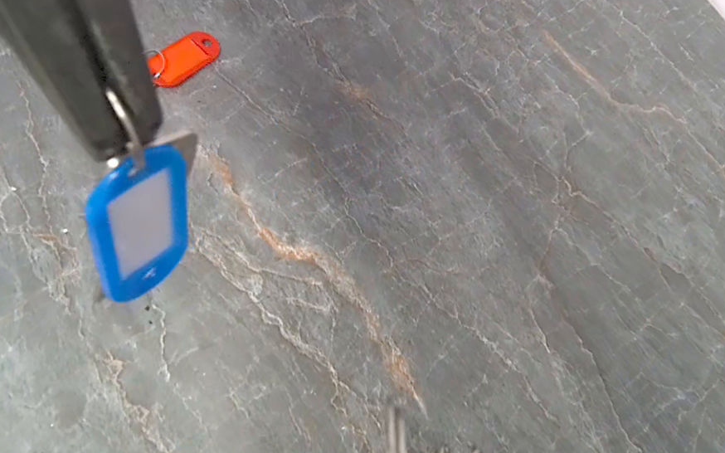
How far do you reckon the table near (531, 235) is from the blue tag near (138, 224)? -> 0.262 m
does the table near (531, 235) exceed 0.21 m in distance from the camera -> Yes
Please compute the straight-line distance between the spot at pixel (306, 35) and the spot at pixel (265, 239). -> 0.143 m
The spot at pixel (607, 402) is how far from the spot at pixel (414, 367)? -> 0.107 m
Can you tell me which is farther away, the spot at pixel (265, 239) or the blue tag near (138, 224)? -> The spot at pixel (265, 239)
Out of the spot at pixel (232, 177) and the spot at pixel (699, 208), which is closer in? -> The spot at pixel (232, 177)
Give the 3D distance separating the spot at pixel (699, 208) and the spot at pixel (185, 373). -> 0.336 m
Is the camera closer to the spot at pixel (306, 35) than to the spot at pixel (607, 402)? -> No
